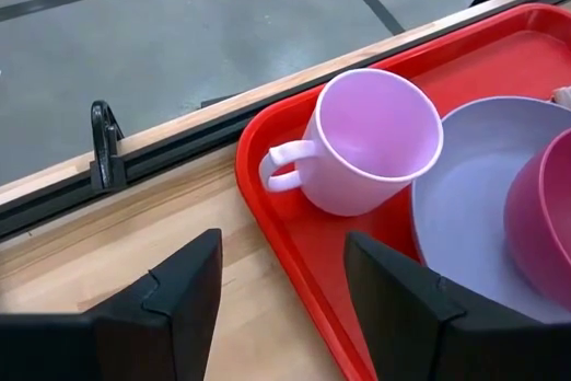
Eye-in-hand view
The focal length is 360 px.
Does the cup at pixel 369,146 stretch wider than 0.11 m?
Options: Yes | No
No
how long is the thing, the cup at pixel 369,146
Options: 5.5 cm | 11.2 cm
11.2 cm
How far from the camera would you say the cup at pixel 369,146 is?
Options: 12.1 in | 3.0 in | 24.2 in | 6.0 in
12.1 in
